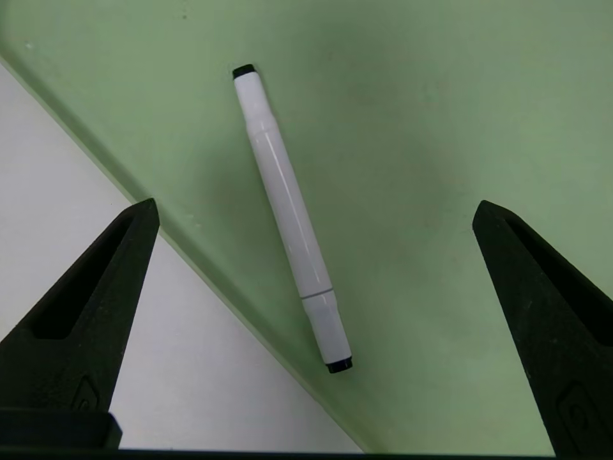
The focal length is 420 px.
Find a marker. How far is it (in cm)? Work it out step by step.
Position in the image: (291, 218)
Edges: (241, 66), (342, 369)
Size in the image = √((342 − 241)² + (369 − 66)²) = 319 px
Physical size ≈ 15.3 cm
Distance = focal length × physical size ÷ size in the image = 420 × 15.3 ÷ 319 = 20.1 cm
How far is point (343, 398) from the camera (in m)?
0.20
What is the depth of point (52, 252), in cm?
22.3
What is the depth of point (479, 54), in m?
0.20
